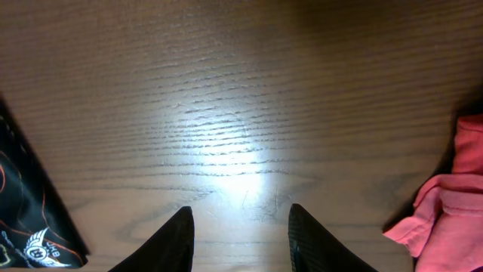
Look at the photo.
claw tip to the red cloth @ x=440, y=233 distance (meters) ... 0.186
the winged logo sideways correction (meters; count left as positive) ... +0.200
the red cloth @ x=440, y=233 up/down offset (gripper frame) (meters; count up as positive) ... -0.076
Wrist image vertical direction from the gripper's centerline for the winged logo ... down
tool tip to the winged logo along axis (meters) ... 0.095
